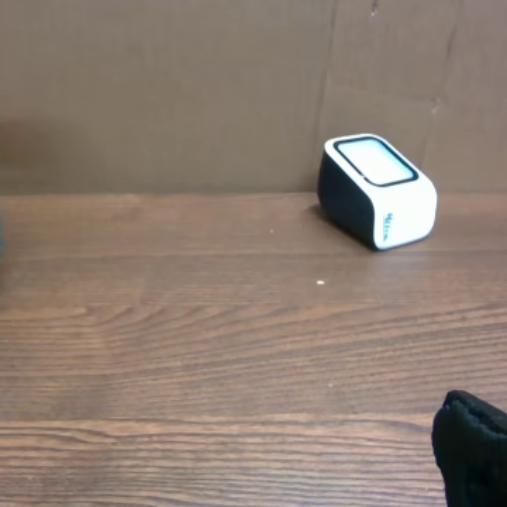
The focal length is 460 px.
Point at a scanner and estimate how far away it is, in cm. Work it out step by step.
Location: (378, 190)
Endpoints: (324, 149), (424, 237)
Size in pixels = √((424 - 324)² + (237 - 149)²) = 133 px
Physical size ≈ 14.7 cm
Depth = focal length · physical size / size in pixels = 460 · 14.7 / 133 = 50.8 cm
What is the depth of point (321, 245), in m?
0.500
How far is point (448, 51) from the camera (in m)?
0.543
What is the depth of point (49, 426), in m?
0.296
